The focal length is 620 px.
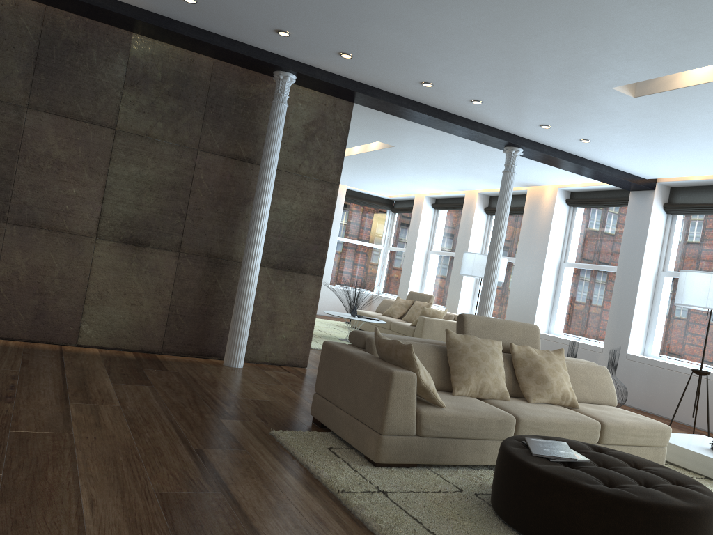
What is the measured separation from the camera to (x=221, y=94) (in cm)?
602

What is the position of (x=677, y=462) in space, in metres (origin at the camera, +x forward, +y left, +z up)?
(4.96, -2.58, -1.56)

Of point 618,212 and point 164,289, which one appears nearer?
point 164,289

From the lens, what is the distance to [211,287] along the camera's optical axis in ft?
20.1

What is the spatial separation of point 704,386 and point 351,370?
5.33 meters

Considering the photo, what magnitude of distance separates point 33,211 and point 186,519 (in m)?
3.87

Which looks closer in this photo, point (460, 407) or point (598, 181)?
point (460, 407)

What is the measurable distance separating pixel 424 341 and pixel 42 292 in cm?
341

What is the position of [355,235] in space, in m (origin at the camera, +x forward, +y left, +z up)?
(14.77, 0.02, 0.76)

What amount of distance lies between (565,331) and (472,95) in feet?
16.6

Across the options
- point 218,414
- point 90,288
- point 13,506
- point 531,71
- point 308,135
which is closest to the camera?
point 13,506

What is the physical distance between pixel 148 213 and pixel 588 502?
456cm

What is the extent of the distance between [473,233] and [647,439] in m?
7.41

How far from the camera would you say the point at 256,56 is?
5.72m

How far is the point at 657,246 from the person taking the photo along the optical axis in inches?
330

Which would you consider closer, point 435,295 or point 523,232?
point 523,232

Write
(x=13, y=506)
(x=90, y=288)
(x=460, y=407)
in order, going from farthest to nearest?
(x=90, y=288) > (x=460, y=407) > (x=13, y=506)

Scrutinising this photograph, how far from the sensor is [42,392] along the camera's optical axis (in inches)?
156

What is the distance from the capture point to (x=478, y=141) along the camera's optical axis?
7.36 m

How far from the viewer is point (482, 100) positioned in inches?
240

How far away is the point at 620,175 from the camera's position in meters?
7.96

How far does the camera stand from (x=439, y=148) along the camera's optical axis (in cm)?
856

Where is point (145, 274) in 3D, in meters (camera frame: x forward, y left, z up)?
(5.83, 1.99, -0.06)
